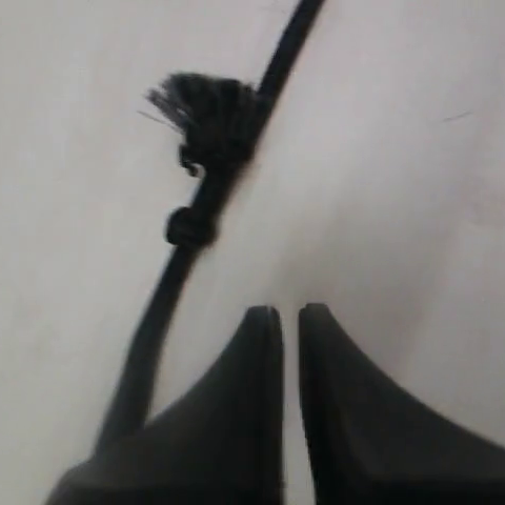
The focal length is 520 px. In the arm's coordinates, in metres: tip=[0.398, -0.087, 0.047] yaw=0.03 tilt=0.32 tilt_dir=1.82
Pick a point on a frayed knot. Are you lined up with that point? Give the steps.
Frayed knot: pixel (209, 112)
Where the gripper would land: (306, 295)
Offset right in the image ≈ -0.039 m
Offset up in the image ≈ 0.073 m
Image right, in the arm's axes = (cos(yaw), sin(yaw)) = (cos(0.03), sin(0.03)) = (1.000, 0.030)
Image up, in the arm's axes = (-sin(yaw), cos(yaw)) = (-0.030, 1.000)
Move = offset right × image right + offset up × image up = -0.039 × (1.000, 0.030) + 0.073 × (-0.030, 1.000) = (-0.041, 0.072) m
Target = tip + move = (0.398, -0.087) + (-0.041, 0.072) = (0.357, -0.015) m
Length of the move = √((-0.041)² + 0.072²) = 0.083 m
Lined up (within 0.02 m)? 0.083 ≥ 0.02, so no
